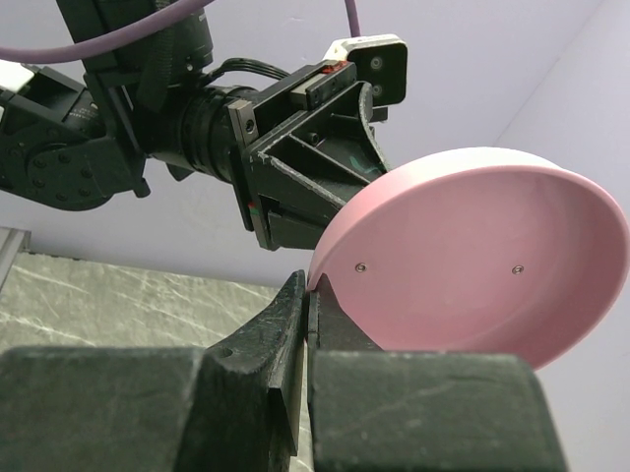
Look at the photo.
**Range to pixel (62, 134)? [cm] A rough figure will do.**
about 22 cm

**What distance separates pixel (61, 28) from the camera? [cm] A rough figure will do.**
about 47 cm

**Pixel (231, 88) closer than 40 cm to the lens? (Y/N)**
Y

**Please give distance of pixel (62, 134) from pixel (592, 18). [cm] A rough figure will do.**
about 79 cm

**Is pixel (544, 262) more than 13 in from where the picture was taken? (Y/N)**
N

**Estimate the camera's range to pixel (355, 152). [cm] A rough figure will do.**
about 20 cm

